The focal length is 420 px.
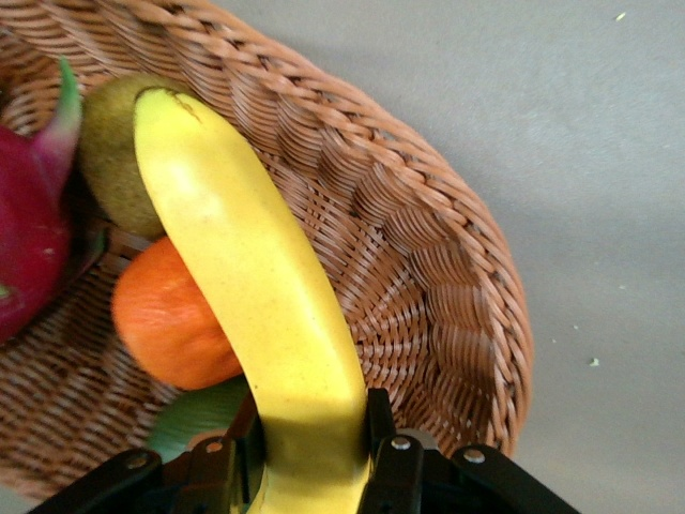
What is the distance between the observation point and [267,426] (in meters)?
0.133

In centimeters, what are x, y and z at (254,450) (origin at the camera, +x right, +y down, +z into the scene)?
(-2.9, 6.1, 13.1)

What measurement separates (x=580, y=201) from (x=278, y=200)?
166mm

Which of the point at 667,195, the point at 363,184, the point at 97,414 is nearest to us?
the point at 363,184

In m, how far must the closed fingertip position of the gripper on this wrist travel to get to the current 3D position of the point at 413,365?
0.074

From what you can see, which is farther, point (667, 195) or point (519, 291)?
point (667, 195)

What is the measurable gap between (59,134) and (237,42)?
3.13 inches

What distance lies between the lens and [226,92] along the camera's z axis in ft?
0.520

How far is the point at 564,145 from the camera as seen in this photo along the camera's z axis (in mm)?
206

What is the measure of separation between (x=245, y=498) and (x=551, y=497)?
0.084m

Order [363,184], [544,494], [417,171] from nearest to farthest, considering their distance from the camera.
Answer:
[544,494], [417,171], [363,184]

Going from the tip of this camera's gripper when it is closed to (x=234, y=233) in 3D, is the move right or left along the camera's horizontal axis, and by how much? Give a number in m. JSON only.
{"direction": "left", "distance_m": 0.020}

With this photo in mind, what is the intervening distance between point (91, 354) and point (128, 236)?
0.079 meters

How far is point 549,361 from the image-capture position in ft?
0.769

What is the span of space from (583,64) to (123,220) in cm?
22.2

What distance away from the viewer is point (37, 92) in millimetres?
193

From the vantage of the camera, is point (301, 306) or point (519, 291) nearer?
point (301, 306)

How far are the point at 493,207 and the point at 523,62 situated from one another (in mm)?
70

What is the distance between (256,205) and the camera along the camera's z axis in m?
0.120

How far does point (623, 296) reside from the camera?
8.80 inches

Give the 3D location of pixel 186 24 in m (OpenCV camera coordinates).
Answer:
(-0.054, -0.081, 0.141)

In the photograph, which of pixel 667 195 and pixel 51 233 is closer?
pixel 51 233

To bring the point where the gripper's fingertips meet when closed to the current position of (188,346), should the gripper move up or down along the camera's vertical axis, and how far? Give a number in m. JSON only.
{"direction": "up", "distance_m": 0.026}

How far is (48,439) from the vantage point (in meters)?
0.223

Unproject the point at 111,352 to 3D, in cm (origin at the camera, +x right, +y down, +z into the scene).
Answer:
(-13.5, 5.5, 23.9)

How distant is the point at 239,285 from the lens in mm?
121

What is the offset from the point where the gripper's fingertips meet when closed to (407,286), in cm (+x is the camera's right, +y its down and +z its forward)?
(4.3, -4.6, 4.9)
